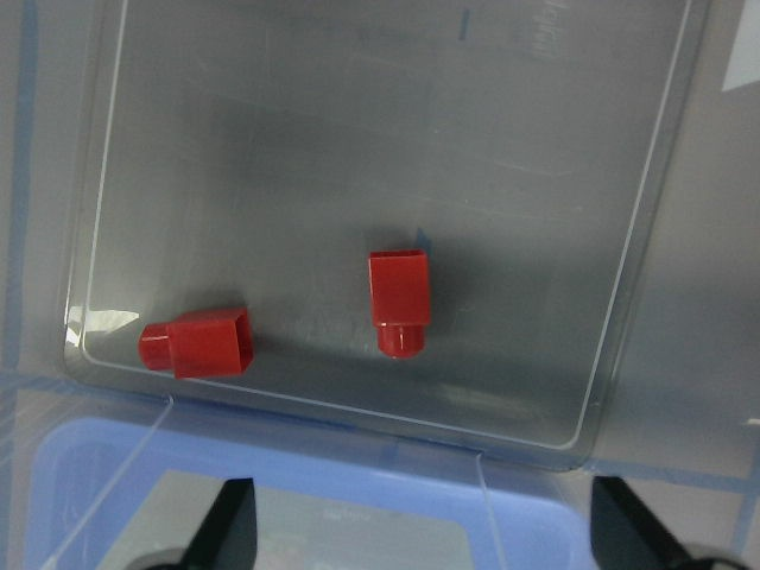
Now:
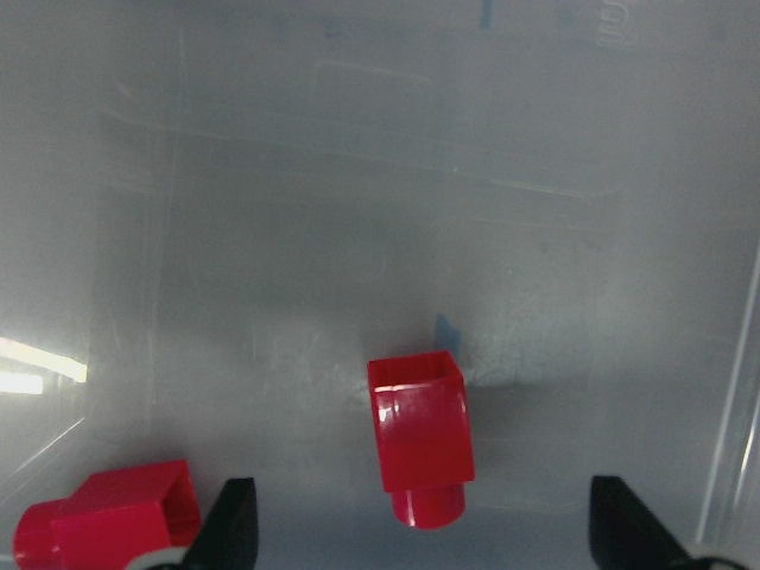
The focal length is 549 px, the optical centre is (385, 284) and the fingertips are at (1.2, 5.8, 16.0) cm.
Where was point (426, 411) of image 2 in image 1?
[402, 274]
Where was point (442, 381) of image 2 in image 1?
[413, 257]
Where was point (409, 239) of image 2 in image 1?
[402, 177]
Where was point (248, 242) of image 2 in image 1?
[297, 173]
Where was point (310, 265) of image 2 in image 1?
[336, 190]
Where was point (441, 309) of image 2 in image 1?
[420, 224]
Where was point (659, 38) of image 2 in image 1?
[575, 54]
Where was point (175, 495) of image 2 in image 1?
[241, 326]
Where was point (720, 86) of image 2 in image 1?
[615, 88]
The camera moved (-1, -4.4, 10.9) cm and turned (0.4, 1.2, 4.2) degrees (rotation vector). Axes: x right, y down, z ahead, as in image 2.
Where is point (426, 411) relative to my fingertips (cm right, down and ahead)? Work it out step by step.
Match in image 1: (402, 274)
Lens distortion: small
Corrected for the turn = (402, 274) rotated by (-0.4, -1.2, -4.2) degrees = (390, 277)
Shift in y = 277 − 411 = -134 px
Pixels from centre = 277 − 284 = -7 px
Depth = (focal length × move down − pixels from centre × move ahead) / shift = (549 × (-4.4) − (-7) × 10.9) / (-134) = (-2415.6 − (-76.3)) / (-134) = -2339.3 / (-134) = 17.5 cm
Right of the camera = (x − centre x) × depth / focal length = (426 − 385) × 17.5 / 549 = 1.3 cm
Down from the camera = (y − centre y) × depth / focal length = (411 − 284) × 17.5 / 549 = 4.0 cm
From the fingertips = (right, down, depth) − fingertips = (1.3, 4.0, 17.5) − (1.2, 5.8, 16.0) = (0.1, -1.8, 1.5) cm
If I closed now, would that point be between the fingertips? no
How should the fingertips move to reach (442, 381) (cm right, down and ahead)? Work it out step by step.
Match in image 1: (413, 257)
Lens distortion: small
Corrected for the turn = (413, 257) rotated by (-0.4, -1.2, -4.2) degrees = (400, 259)
Shift in y = 259 − 381 = -122 px
Pixels from centre = 259 − 284 = -25 px
Depth = (focal length × move down − pixels from centre × move ahead) / shift = (549 × (-4.4) − (-25) × 10.9) / (-122) = (-2415.6 − (-272.5)) / (-122) = -2143.1 / (-122) = 17.6 cm
Right of the camera = (x − centre x) × depth / focal length = (442 − 385) × 17.6 / 549 = 1.8 cm
Down from the camera = (y − centre y) × depth / focal length = (381 − 284) × 17.6 / 549 = 3.1 cm
From the fingertips = (right, down, depth) − fingertips = (1.8, 3.1, 17.6) − (1.2, 5.8, 16.0) = (0.6, -2.7, 1.6) cm
If I closed now, would that point be between the fingertips? no
